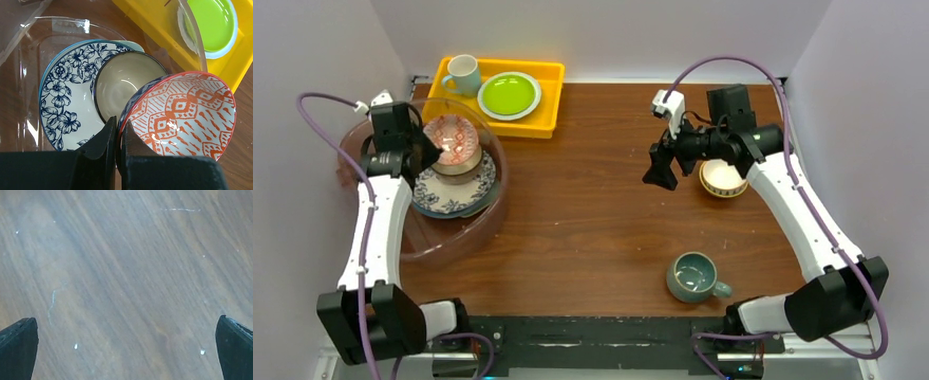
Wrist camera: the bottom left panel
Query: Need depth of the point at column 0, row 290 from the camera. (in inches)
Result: 15.8 in
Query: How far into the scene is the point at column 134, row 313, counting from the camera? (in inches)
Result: 15.0 in
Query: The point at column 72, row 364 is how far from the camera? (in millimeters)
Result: 385 mm
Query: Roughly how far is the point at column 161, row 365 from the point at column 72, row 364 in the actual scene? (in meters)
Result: 0.100 m
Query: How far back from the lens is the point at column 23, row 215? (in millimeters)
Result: 405 mm
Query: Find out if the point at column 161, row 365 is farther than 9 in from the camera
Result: yes
